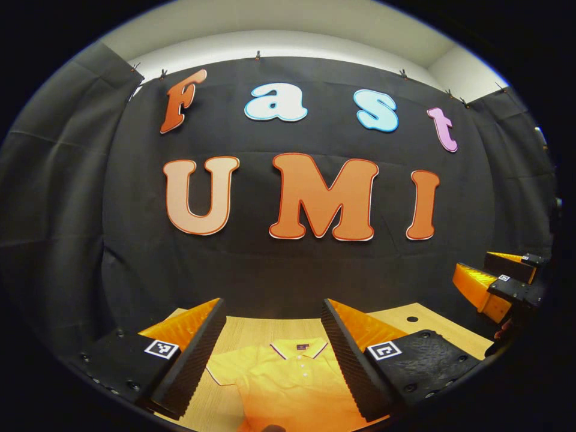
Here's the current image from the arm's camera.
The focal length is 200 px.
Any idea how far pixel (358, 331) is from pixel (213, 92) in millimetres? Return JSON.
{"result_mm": 946}
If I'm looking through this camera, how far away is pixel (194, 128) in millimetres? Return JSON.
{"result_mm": 626}
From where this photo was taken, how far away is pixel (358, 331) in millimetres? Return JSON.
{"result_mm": 93}
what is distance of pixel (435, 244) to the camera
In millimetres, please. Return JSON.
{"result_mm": 677}
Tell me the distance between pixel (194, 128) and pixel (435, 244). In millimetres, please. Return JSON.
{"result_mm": 1170}
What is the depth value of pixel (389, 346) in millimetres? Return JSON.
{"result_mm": 64}
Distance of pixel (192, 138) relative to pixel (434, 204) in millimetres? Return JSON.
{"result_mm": 1054}
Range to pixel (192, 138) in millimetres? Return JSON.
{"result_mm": 627}
